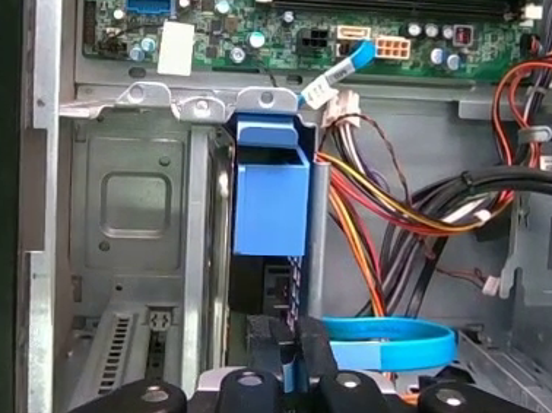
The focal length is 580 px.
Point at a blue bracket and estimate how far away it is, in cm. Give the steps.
Position in the image: (272, 187)
Opposite edges: (270, 254), (273, 115)
Span in the image = √((273 − 270)² + (254 − 115)²) = 139 px
Actual span ≈ 4.0 cm
Distance from the camera = focal length × actual span / span in the image = 580 × 4.0 / 139 = 16.7 cm
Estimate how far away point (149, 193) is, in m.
0.317
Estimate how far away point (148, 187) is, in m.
0.316
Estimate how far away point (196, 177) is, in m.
0.167
